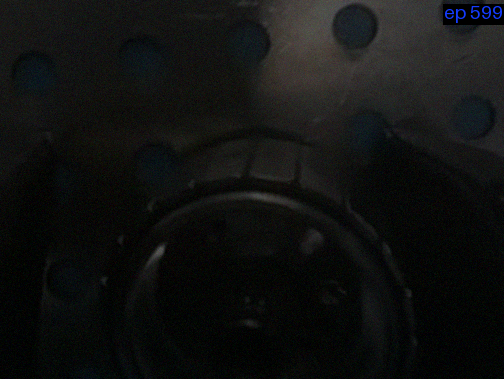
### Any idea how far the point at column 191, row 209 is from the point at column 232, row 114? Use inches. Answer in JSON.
{"answer_in": 0.9}

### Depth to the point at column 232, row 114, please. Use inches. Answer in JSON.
{"answer_in": 4.3}

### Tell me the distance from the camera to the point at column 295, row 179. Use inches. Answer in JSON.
{"answer_in": 3.9}

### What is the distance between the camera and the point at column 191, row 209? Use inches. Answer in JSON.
{"answer_in": 3.6}

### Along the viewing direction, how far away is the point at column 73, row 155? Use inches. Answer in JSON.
{"answer_in": 4.2}

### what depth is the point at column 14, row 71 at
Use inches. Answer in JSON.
{"answer_in": 4.1}

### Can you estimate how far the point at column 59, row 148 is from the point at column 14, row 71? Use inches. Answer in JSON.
{"answer_in": 0.5}

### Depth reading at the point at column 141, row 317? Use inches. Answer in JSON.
{"answer_in": 3.6}

